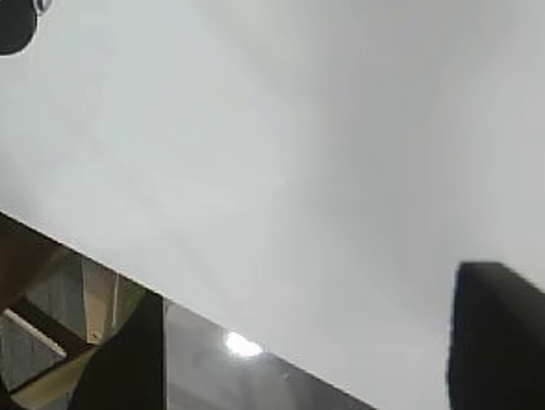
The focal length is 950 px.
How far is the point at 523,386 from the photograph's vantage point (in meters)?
0.106

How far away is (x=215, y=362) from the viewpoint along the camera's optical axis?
71.6 cm

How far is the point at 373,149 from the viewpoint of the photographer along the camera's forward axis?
1.141 ft

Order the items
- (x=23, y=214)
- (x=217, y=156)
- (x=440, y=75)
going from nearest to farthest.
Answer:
(x=440, y=75) < (x=217, y=156) < (x=23, y=214)

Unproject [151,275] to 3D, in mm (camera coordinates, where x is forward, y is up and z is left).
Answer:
(432, -32, 55)

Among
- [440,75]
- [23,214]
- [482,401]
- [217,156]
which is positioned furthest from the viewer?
[23,214]

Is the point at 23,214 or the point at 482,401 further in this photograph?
the point at 23,214

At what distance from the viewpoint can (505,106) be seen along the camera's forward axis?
316 millimetres

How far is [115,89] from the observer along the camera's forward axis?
401mm

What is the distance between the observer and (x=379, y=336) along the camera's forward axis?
37.9cm

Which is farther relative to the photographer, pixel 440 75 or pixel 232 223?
pixel 232 223

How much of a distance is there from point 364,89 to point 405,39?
2.5cm

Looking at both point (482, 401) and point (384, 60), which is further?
point (384, 60)

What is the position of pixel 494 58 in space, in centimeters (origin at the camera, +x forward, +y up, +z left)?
(31.2, 4.7, -7.1)

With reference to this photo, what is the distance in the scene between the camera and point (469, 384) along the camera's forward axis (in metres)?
0.120

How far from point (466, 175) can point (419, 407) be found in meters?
0.100

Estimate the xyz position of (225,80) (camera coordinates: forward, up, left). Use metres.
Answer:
(0.370, 0.048, 0.018)

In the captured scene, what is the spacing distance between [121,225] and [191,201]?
46 mm

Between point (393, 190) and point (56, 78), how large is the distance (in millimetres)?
164

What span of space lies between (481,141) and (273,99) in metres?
0.079

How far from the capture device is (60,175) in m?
0.440

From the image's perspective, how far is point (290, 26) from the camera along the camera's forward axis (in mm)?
345
